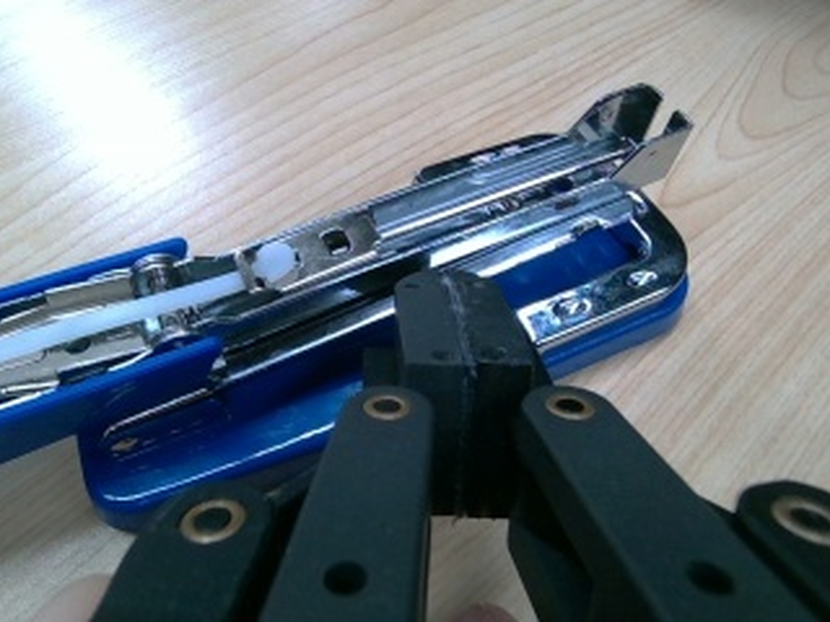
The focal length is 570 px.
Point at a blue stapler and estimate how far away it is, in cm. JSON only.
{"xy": [175, 356], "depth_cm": 8.8}
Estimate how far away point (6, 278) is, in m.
0.136
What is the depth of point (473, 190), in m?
0.113
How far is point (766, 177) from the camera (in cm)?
16.1
